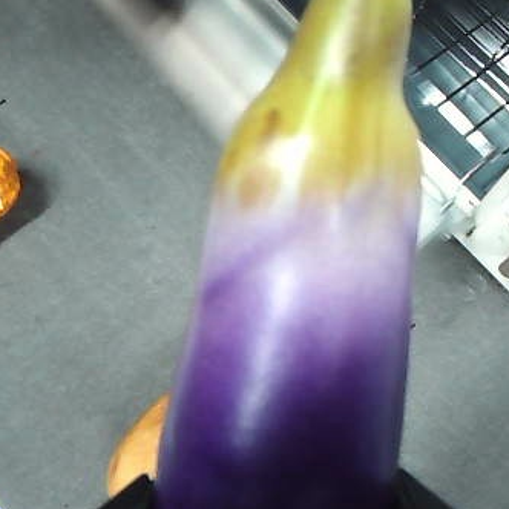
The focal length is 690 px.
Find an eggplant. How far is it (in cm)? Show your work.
Position in the image: (284, 422)
Edges: (189, 328), (408, 336)
Span in the image = sqrt((408 - 189)^2 + (336 - 328)^2) = 219 px
Real span: about 3.2 cm
Distance = focal length * real span / span in the image = 690 * 3.2 / 219 = 10.1 cm
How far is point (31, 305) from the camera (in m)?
0.411
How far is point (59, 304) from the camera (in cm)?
41.4
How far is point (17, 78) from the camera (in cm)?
45.9
